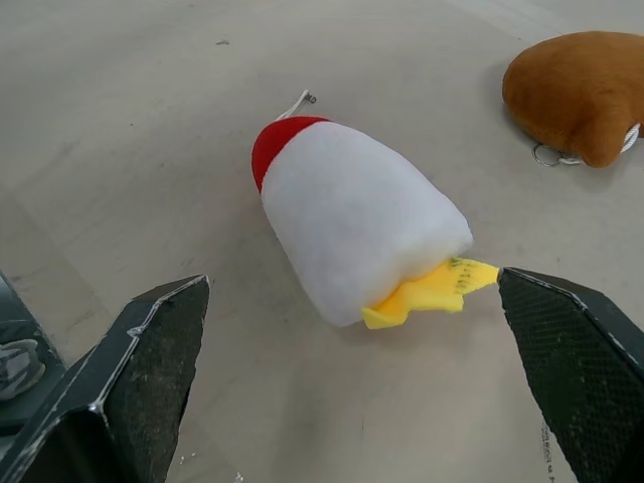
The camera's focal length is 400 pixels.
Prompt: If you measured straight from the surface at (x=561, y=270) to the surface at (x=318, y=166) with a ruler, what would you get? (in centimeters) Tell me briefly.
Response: Roughly 11.8 cm.

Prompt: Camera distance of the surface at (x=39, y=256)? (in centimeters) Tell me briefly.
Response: It's 17.7 cm away.

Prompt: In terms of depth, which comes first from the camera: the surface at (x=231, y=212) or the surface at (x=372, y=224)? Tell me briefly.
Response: The closer one is the surface at (x=372, y=224).

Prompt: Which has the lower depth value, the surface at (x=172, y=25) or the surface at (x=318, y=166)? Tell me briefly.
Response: Looks like the surface at (x=318, y=166).

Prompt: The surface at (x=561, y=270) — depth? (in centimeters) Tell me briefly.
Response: About 17.5 cm from the camera.

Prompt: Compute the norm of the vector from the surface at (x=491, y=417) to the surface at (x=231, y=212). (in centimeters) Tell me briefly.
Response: roughly 13.8 cm

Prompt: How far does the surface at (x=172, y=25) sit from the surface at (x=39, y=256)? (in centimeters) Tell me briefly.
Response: About 18.4 cm.

